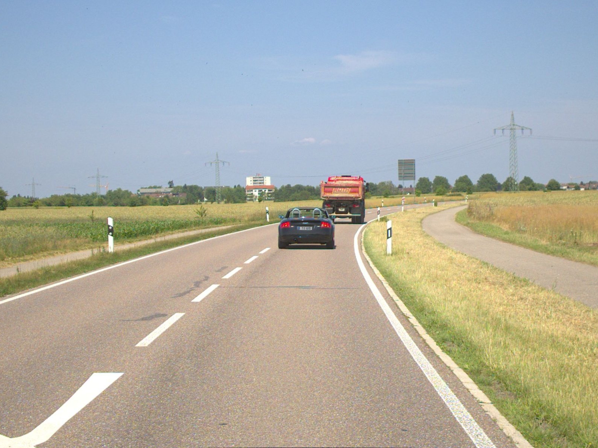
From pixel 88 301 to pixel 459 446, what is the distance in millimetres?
11428

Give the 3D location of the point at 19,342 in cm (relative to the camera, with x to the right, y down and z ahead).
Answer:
(-295, 125, 1353)

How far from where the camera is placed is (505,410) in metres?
9.60

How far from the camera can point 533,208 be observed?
2734 inches

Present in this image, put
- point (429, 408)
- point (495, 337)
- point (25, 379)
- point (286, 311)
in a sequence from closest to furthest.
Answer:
point (429, 408), point (25, 379), point (495, 337), point (286, 311)

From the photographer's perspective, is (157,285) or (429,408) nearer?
(429,408)

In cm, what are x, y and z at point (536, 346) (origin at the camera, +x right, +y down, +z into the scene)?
(239, 123, 1289)

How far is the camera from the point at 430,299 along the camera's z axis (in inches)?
740

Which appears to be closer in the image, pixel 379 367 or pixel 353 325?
pixel 379 367

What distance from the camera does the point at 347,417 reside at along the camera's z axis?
9098 mm

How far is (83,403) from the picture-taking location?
9.57 meters

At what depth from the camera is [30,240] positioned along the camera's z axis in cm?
5015

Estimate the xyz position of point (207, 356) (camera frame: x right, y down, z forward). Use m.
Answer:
(-0.90, 1.29, 12.57)

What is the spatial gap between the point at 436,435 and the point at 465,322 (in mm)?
6877

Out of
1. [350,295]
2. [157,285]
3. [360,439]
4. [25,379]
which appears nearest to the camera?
[360,439]

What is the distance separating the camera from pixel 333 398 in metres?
9.83

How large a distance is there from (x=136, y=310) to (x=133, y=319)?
1307mm

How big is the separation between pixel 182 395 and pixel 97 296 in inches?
382

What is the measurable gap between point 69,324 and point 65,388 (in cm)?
511

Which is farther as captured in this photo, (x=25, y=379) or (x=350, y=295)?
(x=350, y=295)

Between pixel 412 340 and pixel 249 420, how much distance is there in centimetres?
550

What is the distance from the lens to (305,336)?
1431 centimetres

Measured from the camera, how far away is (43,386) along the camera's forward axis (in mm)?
10395
